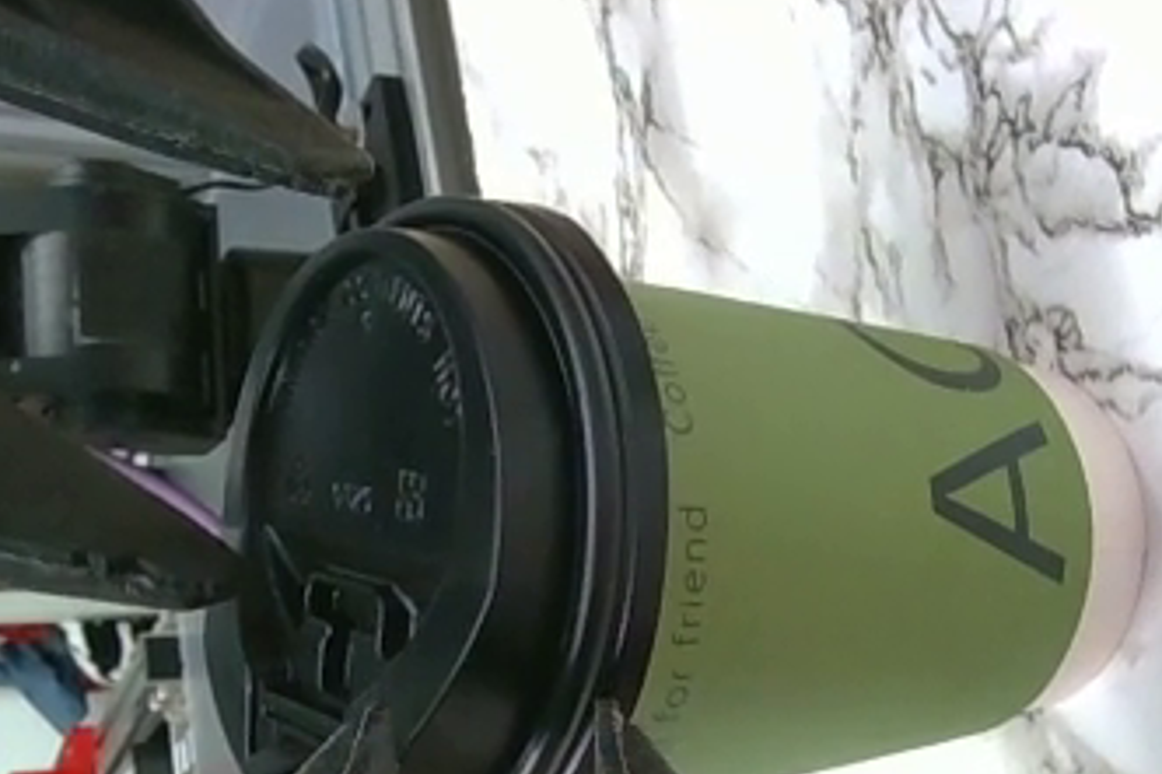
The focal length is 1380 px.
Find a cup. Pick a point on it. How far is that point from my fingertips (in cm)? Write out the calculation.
Where the fingertips would meet: pixel (492, 757), depth ≈ 14.9 cm
Cup: pixel (533, 488), depth ≈ 15.2 cm
Forward = object depth − fingertip depth = 15.2 − 14.9 = 0.3 cm
Right of the fingertips ≈ 0.4 cm
Down from the fingertips ≈ -2.9 cm
Total distance = √(forward² + right² + down²) = √(0.3² + 0.4² + (-2.9)²) = 2.9 cm
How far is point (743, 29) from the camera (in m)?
0.311
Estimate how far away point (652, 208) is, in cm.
35.0
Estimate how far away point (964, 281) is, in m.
0.248
